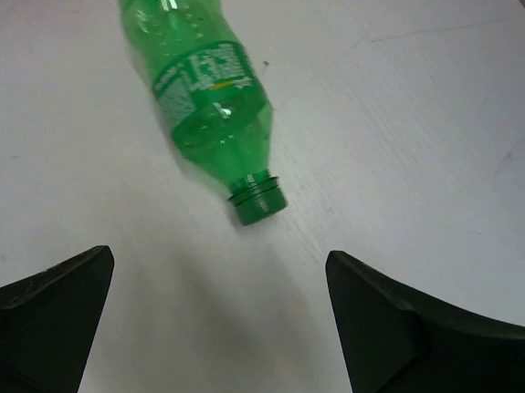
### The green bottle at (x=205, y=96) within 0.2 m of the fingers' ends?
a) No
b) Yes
b

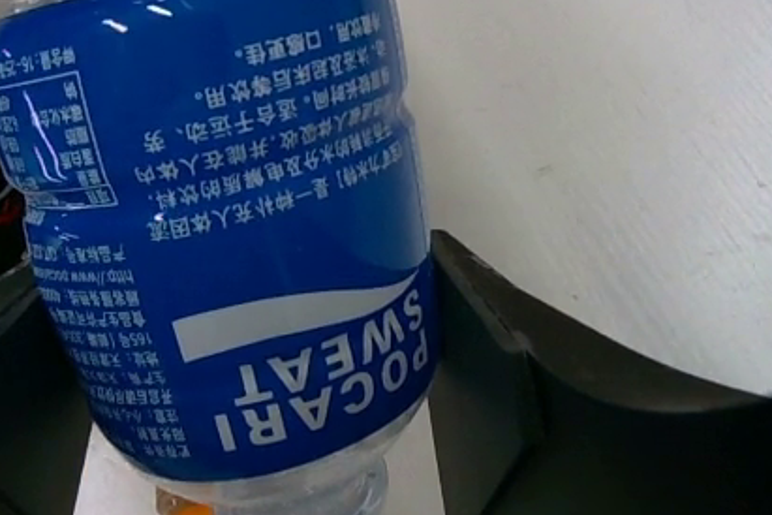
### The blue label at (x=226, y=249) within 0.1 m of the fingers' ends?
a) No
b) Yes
b

